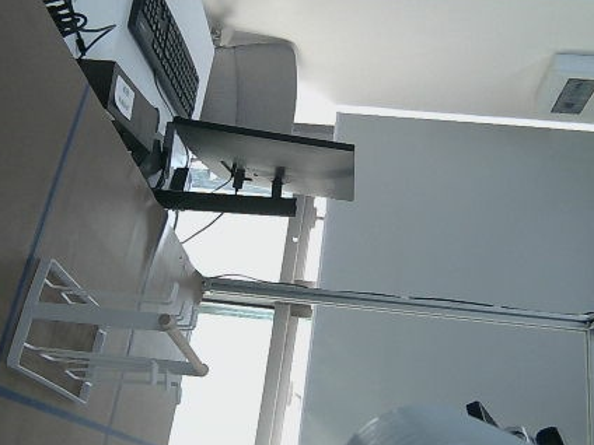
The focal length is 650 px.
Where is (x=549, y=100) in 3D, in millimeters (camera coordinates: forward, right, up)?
(2724, 1049, 508)

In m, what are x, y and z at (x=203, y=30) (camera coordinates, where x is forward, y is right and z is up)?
(1.748, -0.248, 0.513)

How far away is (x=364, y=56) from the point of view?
2690 millimetres

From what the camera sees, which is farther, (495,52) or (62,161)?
(495,52)

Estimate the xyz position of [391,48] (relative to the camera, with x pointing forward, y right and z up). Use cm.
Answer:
(262.4, 37.7, 69.7)

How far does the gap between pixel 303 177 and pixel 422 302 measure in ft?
1.408

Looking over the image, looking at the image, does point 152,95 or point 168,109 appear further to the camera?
point 168,109

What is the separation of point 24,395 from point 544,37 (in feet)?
7.538

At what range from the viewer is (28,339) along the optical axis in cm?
76.1

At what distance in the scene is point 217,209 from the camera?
53.56 inches

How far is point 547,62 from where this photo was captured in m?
2.596

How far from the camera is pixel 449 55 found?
2.621 m

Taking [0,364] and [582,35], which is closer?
[0,364]

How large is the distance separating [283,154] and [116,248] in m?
0.346

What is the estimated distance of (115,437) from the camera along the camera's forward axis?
1085 mm

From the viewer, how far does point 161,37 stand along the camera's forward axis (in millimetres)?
1356

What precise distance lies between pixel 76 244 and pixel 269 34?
1939mm

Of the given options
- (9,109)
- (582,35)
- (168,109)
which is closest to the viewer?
(9,109)

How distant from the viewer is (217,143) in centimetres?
117.9

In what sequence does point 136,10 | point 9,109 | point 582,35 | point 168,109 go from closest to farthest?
1. point 9,109
2. point 136,10
3. point 168,109
4. point 582,35

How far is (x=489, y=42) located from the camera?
252.4 cm

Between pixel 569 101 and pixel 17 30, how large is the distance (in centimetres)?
250.3

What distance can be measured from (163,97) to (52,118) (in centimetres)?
69.0
